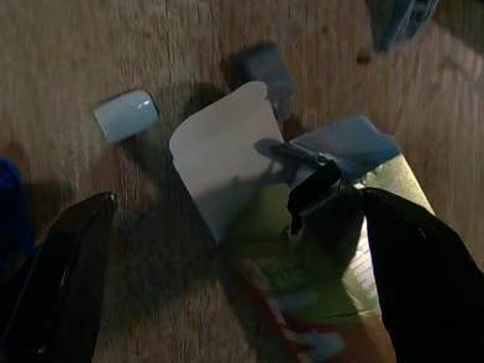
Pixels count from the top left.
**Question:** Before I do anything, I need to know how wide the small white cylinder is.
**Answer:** Looks like 0.011 m.

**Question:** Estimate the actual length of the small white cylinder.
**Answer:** Probably 0.016 m.

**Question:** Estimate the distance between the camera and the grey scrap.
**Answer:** Approximately 0.126 m.

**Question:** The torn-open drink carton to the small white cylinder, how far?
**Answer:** ~0.057 m

